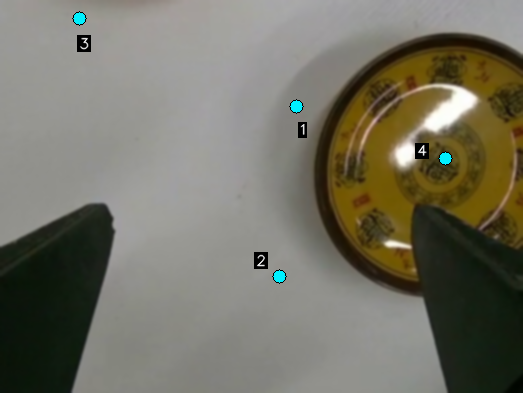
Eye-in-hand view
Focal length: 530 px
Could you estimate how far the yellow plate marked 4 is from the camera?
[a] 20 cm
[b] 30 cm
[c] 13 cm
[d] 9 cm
b
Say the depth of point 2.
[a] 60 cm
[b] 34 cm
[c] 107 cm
b
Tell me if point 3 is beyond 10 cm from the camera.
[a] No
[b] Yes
b
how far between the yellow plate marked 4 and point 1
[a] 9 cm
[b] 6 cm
a
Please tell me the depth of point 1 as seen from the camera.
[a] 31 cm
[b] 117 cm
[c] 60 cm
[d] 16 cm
a
